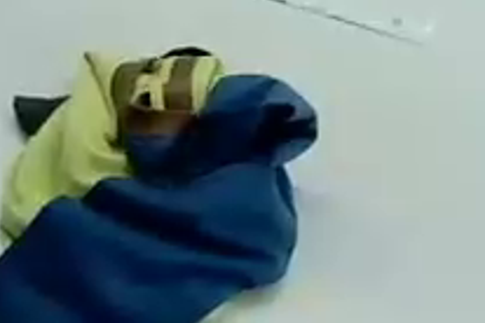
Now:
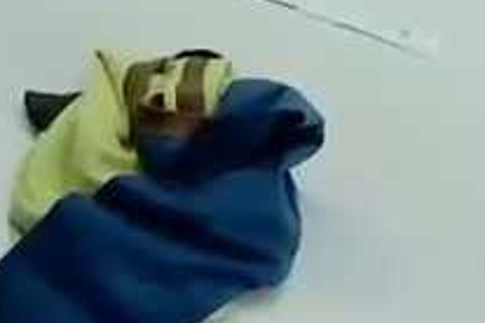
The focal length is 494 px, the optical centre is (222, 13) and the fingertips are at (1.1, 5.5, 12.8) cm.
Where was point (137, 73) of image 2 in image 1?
[124, 74]
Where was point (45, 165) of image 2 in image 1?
[34, 168]
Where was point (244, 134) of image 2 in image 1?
[235, 130]
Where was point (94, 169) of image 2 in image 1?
[82, 172]
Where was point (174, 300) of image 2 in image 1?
[167, 301]
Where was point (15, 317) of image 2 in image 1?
out of view
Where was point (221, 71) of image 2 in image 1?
[210, 68]
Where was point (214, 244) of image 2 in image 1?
[206, 242]
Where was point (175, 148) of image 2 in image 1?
[164, 146]
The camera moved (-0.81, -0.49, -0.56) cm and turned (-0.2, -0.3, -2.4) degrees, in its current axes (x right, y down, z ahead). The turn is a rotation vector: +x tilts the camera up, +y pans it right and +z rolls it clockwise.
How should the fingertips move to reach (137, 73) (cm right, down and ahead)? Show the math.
Same point in image 1: (124, 74)
Lens distortion: small
With the camera's turn undone = (124, 74) rotated by (0.2, 0.3, 2.4) degrees = (124, 68)
Parallax in x = 124 - 137 = -13 px
Pixels from centre = 124 - 222 = -98 px
Depth = (focal length × move right - pixels from centre × move ahead) / parallax = (494 × (-0.81) - (-98) × (-0.56)) / (-13) = (-400.14 - 54.88) / (-13) = -455.02 / (-13) = 35.0 cm
Right of the camera ≈ -6.1 cm
Down from the camera ≈ 4.4 cm
Offset = (right, down, depth) - fingertips = (-6.1, 4.4, 35.0) - (1.1, 5.5, 12.8) = (-7.2, -1.1, 22.2) cm
Is that point where the fingertips would close? no
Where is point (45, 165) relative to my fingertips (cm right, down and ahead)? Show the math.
Same point in image 1: (34, 168)
Lens distortion: too large to triangulate
Estimated depth ≈ 29.3 cm
Right of the camera ≈ -11.3 cm
Down from the camera ≈ 9.8 cm
Offset = (right, down, depth) - fingertips = (-11.3, 9.8, 29.3) - (1.1, 5.5, 12.8) = (-12.4, 4.3, 16.5) cm
Is that point where the fingertips would close? no
